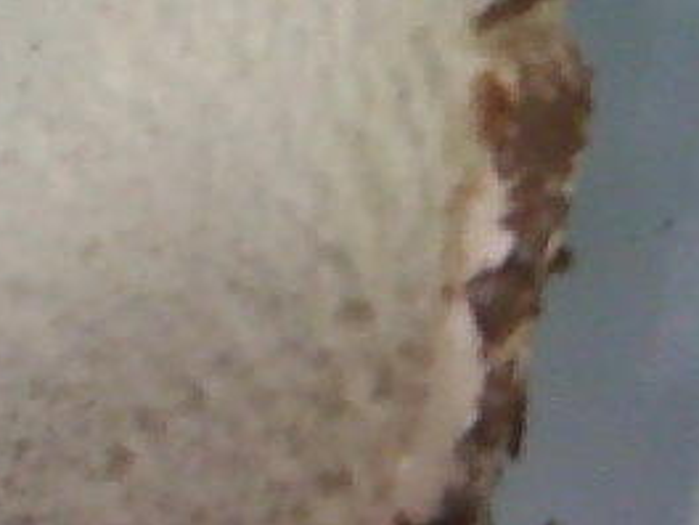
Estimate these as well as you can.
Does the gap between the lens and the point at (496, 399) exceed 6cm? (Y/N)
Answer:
Y
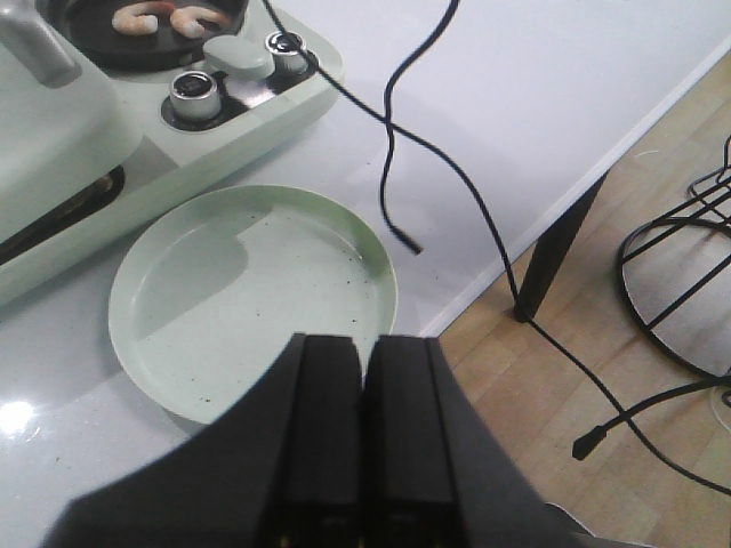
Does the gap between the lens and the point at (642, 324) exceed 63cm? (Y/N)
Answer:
Y
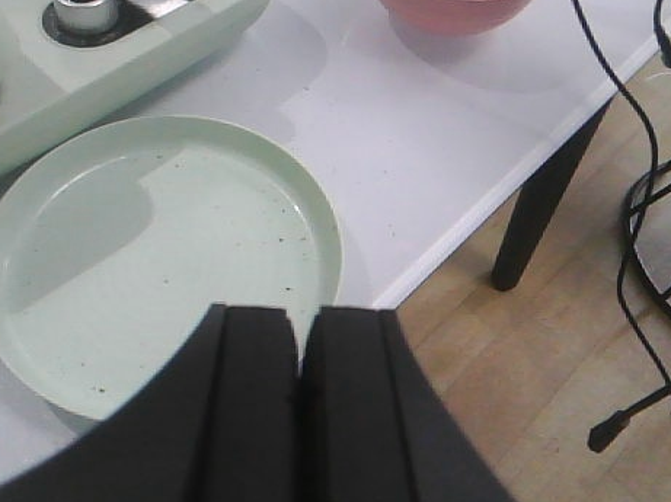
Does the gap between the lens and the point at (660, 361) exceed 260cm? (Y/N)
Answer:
N
